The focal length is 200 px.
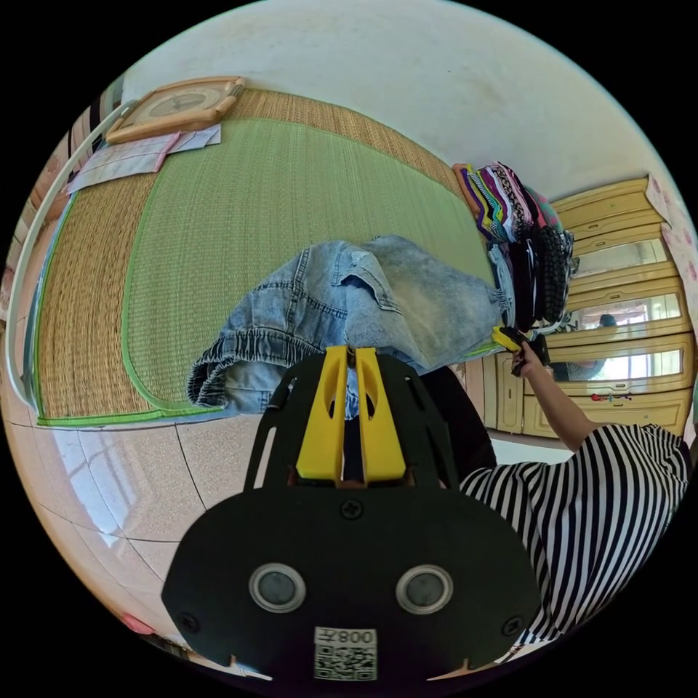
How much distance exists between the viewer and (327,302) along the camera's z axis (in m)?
0.322

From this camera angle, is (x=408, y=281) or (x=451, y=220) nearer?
(x=408, y=281)

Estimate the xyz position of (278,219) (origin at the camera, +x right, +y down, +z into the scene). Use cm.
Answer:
(-13.7, -25.1, 31.1)

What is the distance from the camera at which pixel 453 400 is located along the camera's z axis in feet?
1.476

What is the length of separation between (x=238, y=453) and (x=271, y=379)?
2.131 ft

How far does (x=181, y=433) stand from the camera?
1.913 ft

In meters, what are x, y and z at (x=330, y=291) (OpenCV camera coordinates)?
(-0.039, -0.106, 0.324)

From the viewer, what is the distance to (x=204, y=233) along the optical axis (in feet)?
0.809

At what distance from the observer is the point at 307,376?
99 millimetres

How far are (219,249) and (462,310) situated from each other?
0.598 m

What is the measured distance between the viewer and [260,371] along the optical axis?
26.0 cm

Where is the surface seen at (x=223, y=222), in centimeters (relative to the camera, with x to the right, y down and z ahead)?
(-22.2, -22.7, 26.2)

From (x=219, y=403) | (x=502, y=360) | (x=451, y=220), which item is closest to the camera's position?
(x=219, y=403)

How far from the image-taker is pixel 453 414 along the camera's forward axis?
0.434 metres

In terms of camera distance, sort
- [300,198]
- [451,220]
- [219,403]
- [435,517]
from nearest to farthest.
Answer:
[435,517] < [219,403] < [300,198] < [451,220]

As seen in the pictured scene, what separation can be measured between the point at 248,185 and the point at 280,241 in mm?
152

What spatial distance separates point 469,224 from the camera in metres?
0.674

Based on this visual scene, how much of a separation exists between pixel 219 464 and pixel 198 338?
2.253 feet

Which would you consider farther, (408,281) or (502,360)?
(502,360)

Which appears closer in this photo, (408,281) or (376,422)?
(376,422)

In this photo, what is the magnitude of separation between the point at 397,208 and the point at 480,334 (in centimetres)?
45.5

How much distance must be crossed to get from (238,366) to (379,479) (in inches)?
9.71

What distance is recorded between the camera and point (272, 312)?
0.259m
